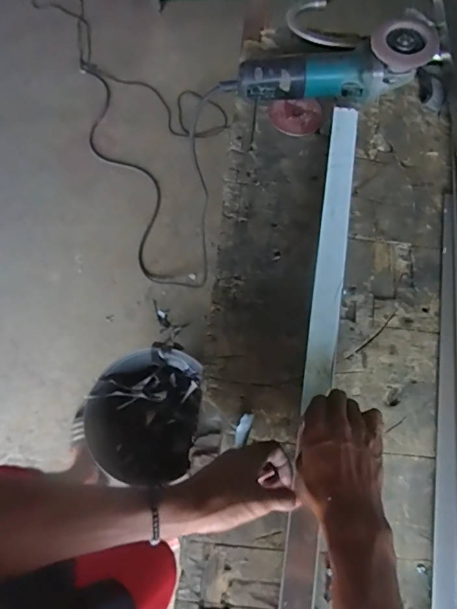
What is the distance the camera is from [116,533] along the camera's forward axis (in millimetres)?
371

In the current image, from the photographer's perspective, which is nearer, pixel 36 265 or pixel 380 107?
pixel 380 107

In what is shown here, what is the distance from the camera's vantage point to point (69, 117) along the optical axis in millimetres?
1761

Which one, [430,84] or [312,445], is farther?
[430,84]

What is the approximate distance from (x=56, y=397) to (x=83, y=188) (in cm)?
77.9

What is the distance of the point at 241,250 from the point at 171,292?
0.864 m

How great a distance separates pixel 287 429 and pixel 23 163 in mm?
1595

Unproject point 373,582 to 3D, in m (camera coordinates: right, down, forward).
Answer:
(0.116, 0.221, 0.353)

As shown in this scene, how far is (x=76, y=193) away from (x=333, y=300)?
4.501 feet

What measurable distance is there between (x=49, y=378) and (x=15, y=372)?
112 millimetres

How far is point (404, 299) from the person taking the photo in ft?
2.007

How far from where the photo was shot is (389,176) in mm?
679

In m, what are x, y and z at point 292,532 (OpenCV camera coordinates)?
(0.070, 0.251, 0.489)

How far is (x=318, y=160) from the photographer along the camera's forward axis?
689 mm

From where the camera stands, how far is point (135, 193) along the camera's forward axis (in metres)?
1.632

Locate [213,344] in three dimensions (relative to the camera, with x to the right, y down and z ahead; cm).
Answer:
(-2.1, 5.4, 59.9)

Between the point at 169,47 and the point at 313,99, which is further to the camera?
the point at 169,47

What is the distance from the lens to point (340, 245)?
59.3cm

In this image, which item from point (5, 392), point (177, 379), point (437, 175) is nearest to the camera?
point (437, 175)

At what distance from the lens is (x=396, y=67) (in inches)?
25.76

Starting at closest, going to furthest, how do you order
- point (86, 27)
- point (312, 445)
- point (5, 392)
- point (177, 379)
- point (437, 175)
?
point (312, 445) < point (437, 175) < point (177, 379) < point (5, 392) < point (86, 27)

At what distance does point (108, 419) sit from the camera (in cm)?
106.4

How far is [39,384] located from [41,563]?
3.773 ft
